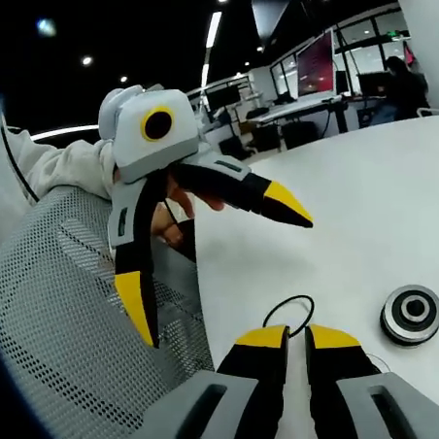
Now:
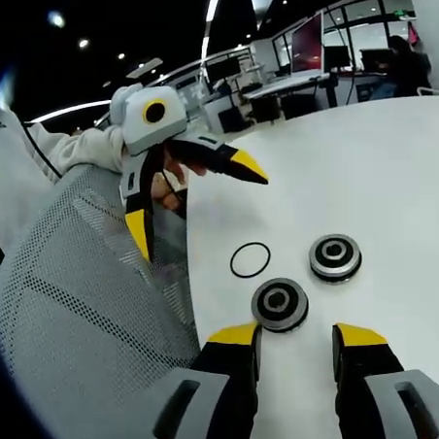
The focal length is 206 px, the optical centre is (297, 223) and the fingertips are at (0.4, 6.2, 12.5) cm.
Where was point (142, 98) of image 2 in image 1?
[141, 104]
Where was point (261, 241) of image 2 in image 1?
[300, 290]
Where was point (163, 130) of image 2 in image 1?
[168, 151]
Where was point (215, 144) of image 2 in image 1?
[239, 172]
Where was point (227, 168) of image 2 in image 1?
[257, 205]
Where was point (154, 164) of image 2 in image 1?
[155, 194]
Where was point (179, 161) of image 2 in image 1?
[186, 190]
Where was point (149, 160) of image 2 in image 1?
[147, 190]
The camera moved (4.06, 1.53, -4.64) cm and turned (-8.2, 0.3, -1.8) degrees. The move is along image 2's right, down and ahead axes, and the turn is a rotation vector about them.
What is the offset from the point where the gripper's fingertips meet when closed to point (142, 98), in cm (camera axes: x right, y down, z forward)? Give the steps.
In image 1: (141, 104)
Lens distortion: too large to triangulate
Depth by eye ≈ 13.3 cm
Right of the camera ≈ -15.7 cm
Down from the camera ≈ -12.6 cm
Offset = (right, down, depth) - fingertips = (-15.7, -12.6, 13.3) - (0.4, 6.2, 12.5) = (-16.1, -18.8, 0.8) cm
Would closing now pinch that exact spot? no
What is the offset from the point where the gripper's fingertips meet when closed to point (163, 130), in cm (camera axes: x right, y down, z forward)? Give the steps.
In image 1: (168, 151)
Lens distortion: too large to triangulate
Depth by eye ≈ 17.3 cm
Right of the camera ≈ -14.7 cm
Down from the camera ≈ -10.1 cm
Offset = (right, down, depth) - fingertips = (-14.7, -10.1, 17.3) - (0.4, 6.2, 12.5) = (-15.1, -16.3, 4.8) cm
Would closing now pinch that exact spot? no
